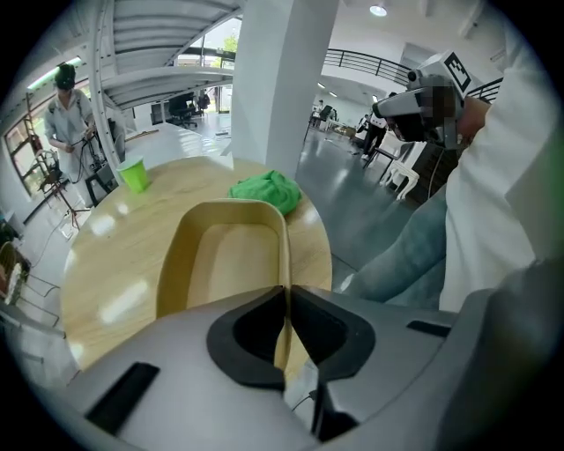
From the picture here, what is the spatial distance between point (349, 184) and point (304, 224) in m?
1.639

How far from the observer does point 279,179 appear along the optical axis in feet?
0.874

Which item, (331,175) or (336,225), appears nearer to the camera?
(336,225)

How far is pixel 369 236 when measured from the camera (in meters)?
1.026

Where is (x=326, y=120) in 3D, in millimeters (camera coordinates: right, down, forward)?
(1571, -3706, 3929)

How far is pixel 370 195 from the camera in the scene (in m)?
1.505

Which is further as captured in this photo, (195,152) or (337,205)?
(337,205)

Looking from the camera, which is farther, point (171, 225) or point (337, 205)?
point (337, 205)

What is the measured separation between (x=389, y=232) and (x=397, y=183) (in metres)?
1.140

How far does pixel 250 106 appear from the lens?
353 mm

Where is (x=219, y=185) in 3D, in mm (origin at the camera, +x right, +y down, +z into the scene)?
(-146, -90, 288)

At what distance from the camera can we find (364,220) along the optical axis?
115.1 cm

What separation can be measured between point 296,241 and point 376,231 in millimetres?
1208

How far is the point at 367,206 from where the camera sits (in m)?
1.318

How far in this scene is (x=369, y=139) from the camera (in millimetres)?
2296

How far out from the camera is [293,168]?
637 mm

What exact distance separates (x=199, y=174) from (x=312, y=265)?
13.46 inches
